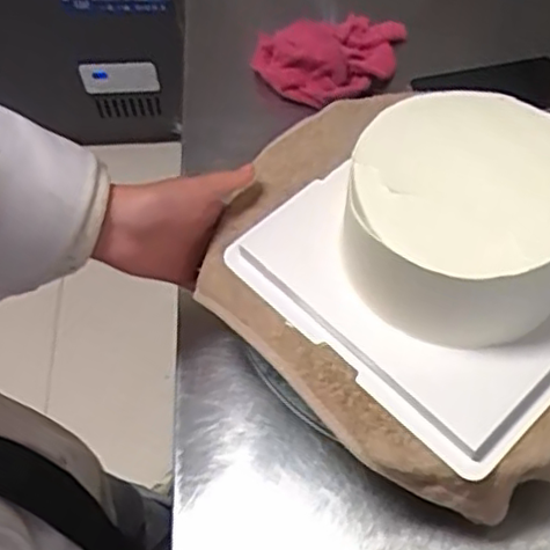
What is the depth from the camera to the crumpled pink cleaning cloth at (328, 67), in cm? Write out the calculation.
Opposite edges: (252, 56), (405, 40)
Physical span across the line of sight ≈ 16.0 cm
Span in the image = sqrt((405 - 252)^2 + (56 - 40)^2) = 154 px
Focal length ≈ 740 px
Depth = focal length * physical span / span in the image = 740 * 16.0 / 154 = 76.9 cm
